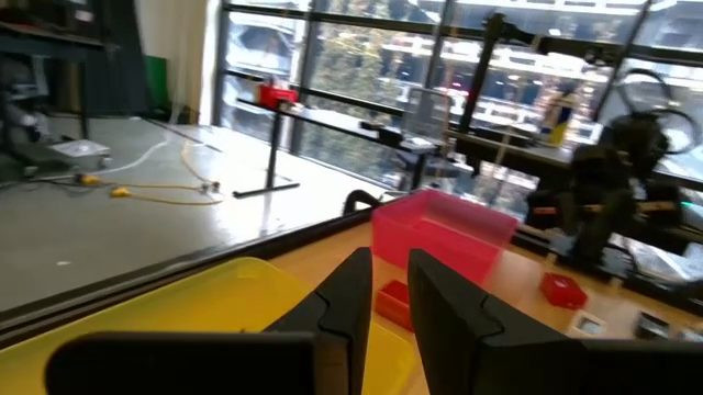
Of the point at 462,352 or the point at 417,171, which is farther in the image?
the point at 417,171

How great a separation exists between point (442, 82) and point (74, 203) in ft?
10.098

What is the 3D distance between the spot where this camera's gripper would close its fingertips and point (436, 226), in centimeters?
64.0

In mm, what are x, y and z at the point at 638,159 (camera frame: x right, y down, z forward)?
(417, -61, 517)

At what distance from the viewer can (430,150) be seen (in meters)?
2.168

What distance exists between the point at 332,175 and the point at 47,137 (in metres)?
2.479

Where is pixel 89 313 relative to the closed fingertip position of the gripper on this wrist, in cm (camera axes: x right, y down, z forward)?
(-23.4, 7.6, 18.8)

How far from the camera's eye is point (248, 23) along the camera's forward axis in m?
4.236

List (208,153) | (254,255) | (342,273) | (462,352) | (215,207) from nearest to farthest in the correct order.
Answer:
(462,352), (342,273), (254,255), (215,207), (208,153)

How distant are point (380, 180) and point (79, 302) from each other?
3.418 meters

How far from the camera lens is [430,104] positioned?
308.5cm

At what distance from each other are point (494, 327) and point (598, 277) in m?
0.721

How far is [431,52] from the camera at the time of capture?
335.6 centimetres

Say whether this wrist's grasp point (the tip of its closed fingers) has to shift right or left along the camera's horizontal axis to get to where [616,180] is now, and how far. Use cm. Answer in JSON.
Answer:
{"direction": "right", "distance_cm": 36.0}

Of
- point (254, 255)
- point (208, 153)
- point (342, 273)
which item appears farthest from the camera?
point (208, 153)

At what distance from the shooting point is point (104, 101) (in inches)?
148.92

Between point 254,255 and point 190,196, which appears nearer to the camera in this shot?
point 254,255

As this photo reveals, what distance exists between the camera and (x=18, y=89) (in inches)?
98.09

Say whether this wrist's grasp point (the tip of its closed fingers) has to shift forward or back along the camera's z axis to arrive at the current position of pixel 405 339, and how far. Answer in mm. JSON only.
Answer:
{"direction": "forward", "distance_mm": 271}

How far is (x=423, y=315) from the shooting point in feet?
0.285

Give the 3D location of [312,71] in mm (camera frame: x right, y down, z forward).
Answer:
(-478, -1462, 4007)

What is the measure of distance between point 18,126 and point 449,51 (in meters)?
3.530

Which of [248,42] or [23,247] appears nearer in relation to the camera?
[23,247]

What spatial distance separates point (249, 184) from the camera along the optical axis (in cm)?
316.5

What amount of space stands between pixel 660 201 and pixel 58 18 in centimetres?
342.9

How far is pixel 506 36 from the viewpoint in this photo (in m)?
1.131

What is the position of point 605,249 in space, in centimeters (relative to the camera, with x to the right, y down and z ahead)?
(49.7, 9.6, 69.8)
